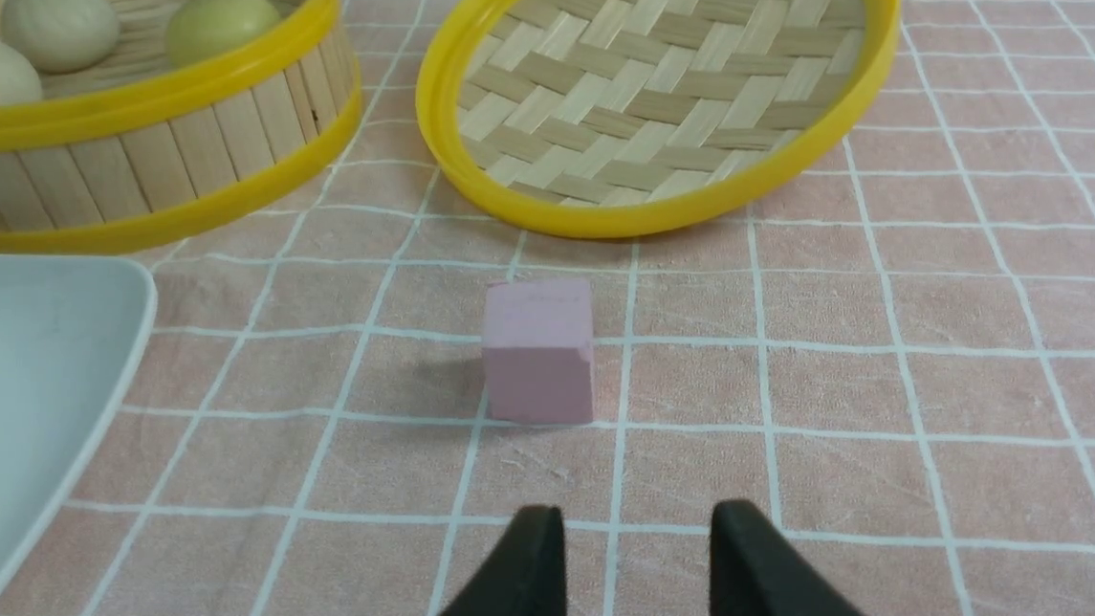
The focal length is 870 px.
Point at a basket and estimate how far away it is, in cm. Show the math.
Position in the image: (643, 99)
Endpoints: (417, 110), (865, 110)
Apparent span = 865 - 417 = 448 px
Physical span ~ 21.0 cm
Depth = focal length * physical span / apparent span = 870 * 21.0 / 448 = 40.8 cm
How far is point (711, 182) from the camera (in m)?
0.370
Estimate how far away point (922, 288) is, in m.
0.341
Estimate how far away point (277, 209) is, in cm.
39.8
